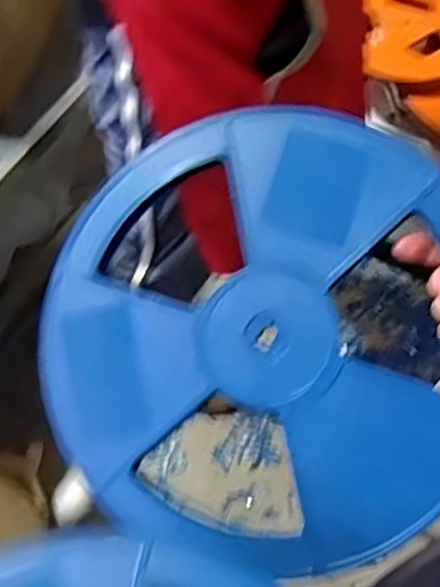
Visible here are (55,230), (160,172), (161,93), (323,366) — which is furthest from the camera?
(55,230)

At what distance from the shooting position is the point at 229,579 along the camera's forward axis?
0.38 m

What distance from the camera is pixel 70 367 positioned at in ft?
1.60

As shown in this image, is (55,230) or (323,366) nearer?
(323,366)

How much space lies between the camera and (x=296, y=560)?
0.43 m

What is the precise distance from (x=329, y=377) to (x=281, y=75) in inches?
16.46

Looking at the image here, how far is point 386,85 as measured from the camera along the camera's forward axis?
1110 mm

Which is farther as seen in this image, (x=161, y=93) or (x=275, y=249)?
(x=161, y=93)

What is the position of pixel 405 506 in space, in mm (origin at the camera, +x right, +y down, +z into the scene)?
(125, 143, 434)

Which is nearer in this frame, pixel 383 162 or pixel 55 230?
pixel 383 162

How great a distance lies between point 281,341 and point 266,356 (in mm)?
15

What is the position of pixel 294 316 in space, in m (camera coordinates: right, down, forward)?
(0.051, 0.016, 0.454)

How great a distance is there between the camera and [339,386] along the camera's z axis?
444 mm

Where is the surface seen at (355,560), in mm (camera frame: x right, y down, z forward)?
(91, 179, 432)

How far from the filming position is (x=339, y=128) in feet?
1.55

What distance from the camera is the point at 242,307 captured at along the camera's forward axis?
0.46 metres

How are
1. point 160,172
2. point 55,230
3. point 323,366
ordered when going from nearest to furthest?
point 323,366 → point 160,172 → point 55,230

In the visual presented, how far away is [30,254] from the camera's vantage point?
155.0 centimetres

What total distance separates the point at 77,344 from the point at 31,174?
1077 millimetres

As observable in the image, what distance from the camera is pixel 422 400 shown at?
0.44 m

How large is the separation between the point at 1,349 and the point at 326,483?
1234 mm

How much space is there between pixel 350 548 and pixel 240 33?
20.86 inches

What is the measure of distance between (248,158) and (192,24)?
0.902 ft
